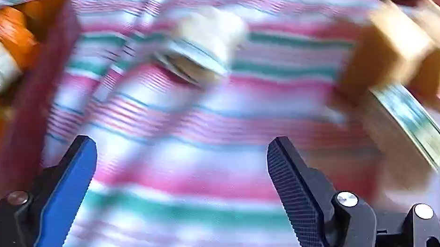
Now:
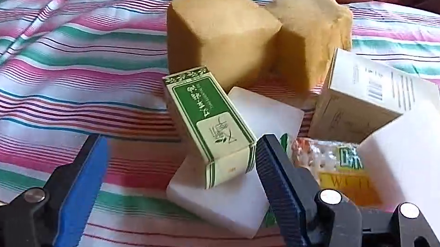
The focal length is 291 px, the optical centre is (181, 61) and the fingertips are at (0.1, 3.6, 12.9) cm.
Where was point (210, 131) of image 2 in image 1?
[428, 143]
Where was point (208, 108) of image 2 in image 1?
[419, 123]
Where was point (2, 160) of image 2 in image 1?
[181, 191]
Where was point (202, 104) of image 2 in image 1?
[414, 120]
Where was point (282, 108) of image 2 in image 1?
[435, 116]
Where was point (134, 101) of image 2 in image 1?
[308, 113]
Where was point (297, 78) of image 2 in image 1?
[432, 87]
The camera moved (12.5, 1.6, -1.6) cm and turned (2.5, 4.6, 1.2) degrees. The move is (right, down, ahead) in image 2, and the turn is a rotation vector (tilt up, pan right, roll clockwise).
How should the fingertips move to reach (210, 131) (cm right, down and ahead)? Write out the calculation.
Same point in image 1: (428, 143)
Lens distortion: too large to triangulate
Depth: about 14.9 cm
Right of the camera = (x - centre x) * depth / focal length = (210 - 181) * 14.9 / 291 = 1.5 cm
Down from the camera = (y - centre y) * depth / focal length = (131 - 61) * 14.9 / 291 = 3.6 cm
Offset = (right, down, depth) - fingertips = (1.5, 3.6, 14.9) - (0.1, 3.6, 12.9) = (1.4, 0.0, 2.0) cm
Between the fingers? no
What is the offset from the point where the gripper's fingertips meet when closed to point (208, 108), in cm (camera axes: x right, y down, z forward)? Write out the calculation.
Same point in image 1: (419, 123)
Lens distortion: too large to triangulate
Depth: about 16.2 cm
Right of the camera = (x - centre x) * depth / focal length = (208 - 181) * 16.2 / 291 = 1.5 cm
Down from the camera = (y - centre y) * depth / focal length = (108 - 61) * 16.2 / 291 = 2.6 cm
Offset = (right, down, depth) - fingertips = (1.5, 2.6, 16.2) - (0.1, 3.6, 12.9) = (1.4, -1.0, 3.3) cm
Between the fingers? no
